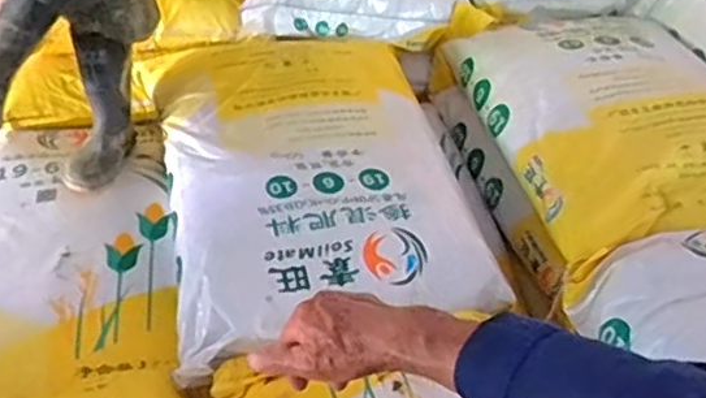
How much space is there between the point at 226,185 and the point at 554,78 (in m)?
0.662

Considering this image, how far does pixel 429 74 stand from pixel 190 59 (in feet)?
1.866

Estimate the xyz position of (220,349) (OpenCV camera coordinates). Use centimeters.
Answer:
(-19.2, 21.7, 105.9)

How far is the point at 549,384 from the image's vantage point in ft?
1.366

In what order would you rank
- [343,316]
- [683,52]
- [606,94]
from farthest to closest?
[683,52]
[606,94]
[343,316]

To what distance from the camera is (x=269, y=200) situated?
3.906 feet

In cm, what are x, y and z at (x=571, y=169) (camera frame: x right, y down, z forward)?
(37.2, -5.0, 125.2)

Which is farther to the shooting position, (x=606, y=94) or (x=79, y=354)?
(x=606, y=94)

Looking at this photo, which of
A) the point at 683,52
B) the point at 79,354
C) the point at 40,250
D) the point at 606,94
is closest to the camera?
the point at 79,354

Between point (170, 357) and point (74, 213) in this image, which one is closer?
point (170, 357)

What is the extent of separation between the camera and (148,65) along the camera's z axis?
1547 mm

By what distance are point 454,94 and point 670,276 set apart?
29.98 inches

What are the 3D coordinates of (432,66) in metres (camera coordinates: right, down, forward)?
(0.186, -0.309, 1.717)

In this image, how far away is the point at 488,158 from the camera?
1.545m

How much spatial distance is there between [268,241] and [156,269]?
0.740 ft

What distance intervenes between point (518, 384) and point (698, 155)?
973mm

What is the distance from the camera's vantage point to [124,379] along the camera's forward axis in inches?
41.19

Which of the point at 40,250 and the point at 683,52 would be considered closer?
the point at 40,250

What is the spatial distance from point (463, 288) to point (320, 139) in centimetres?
37.5

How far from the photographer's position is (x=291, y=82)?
143.9 centimetres

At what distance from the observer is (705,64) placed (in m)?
1.560

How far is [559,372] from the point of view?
0.415 m

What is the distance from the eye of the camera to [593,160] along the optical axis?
125.8 centimetres
